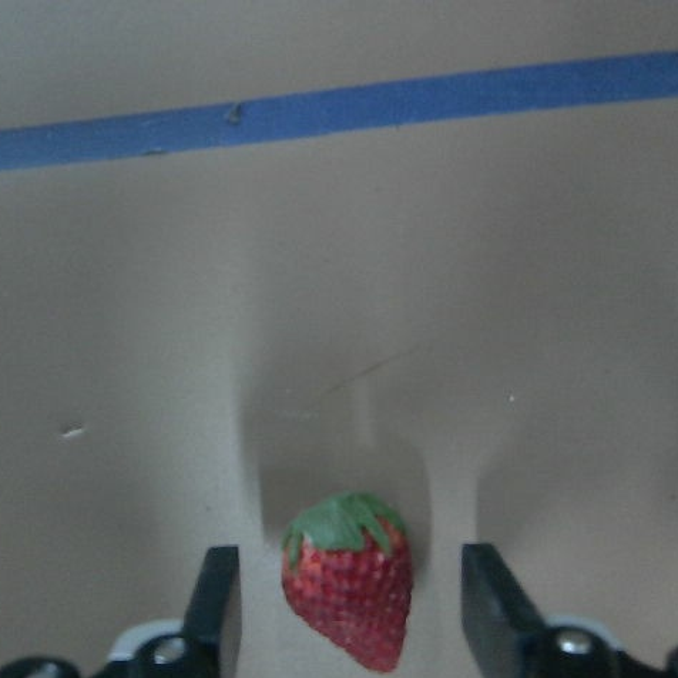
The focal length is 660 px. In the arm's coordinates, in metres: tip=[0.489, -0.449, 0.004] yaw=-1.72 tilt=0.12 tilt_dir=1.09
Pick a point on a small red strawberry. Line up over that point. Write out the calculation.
Small red strawberry: at (348, 598)
Spot straight below the gripper: (349, 582)
Gap right in the picture ≈ 0.001 m
Gap up in the picture ≈ 0.003 m
Picture right, in the arm's axes = (cos(yaw), sin(yaw)) = (cos(-1.72), sin(-1.72)) = (-0.149, -0.989)
Picture up, in the arm's axes = (-sin(yaw), cos(yaw)) = (0.989, -0.149)
Move = gap right × picture right + gap up × picture up = 0.001 × (-0.149, -0.989) + 0.003 × (0.989, -0.149) = (0.003, -0.001) m
New position = tip + move = (0.489, -0.449) + (0.003, -0.001) = (0.492, -0.450) m
Length of the move = √(0.003² + (-0.001)²) = 0.003 m
Lined up to begin with (within 0.02 m)? 0.003 < 0.02, so yes
